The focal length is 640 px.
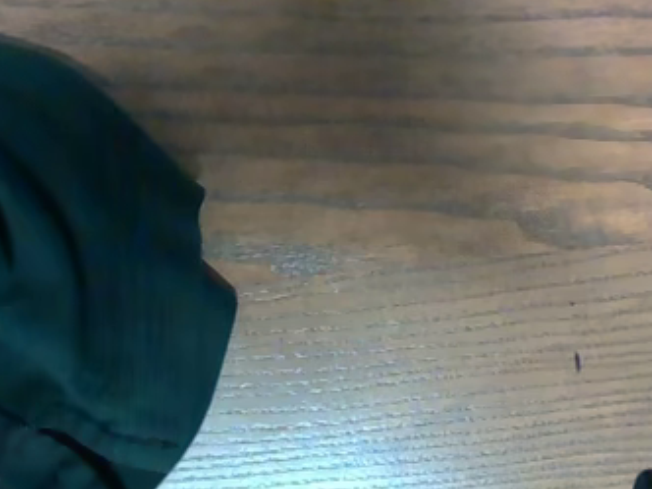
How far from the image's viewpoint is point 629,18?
0.702 feet

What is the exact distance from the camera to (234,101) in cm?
20.1

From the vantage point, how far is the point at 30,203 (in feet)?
0.577

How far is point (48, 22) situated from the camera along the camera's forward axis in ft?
0.647

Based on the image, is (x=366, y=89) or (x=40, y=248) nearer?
(x=40, y=248)

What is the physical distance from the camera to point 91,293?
0.593ft

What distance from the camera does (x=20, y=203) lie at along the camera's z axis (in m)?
0.174

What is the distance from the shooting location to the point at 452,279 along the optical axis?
20.3 centimetres

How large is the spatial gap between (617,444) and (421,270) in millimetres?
86

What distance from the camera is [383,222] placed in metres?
0.203

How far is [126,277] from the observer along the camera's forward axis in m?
0.184

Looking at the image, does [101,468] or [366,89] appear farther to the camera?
[366,89]

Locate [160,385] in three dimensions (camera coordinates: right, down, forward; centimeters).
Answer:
(-4.9, 4.2, 18.4)

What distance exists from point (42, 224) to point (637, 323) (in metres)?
0.186

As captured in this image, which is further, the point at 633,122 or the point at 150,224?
the point at 633,122

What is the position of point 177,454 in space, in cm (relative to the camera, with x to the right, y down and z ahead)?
(-4.5, 6.4, 18.8)

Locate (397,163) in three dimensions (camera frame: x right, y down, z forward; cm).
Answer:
(2.2, -2.5, 20.4)

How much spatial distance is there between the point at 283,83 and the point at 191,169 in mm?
40

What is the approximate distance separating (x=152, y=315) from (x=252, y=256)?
0.116 feet

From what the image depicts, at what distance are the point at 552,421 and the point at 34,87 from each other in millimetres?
188
